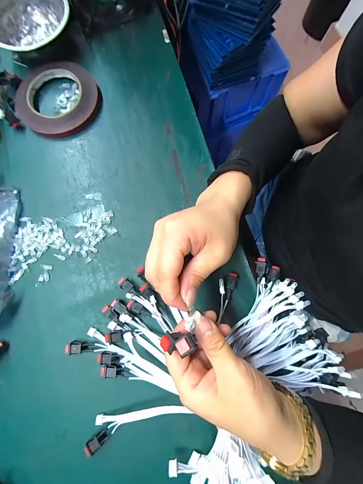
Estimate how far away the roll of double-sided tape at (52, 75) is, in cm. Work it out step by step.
Edges: (14, 99), (102, 99)
Physical size: about 13.1 cm
Size in pixels = 102 - 14 = 88 px
Focal length: about 210 px
Depth = focal length * physical size / size in pixels = 210 * 13.1 / 88 = 31.3 cm
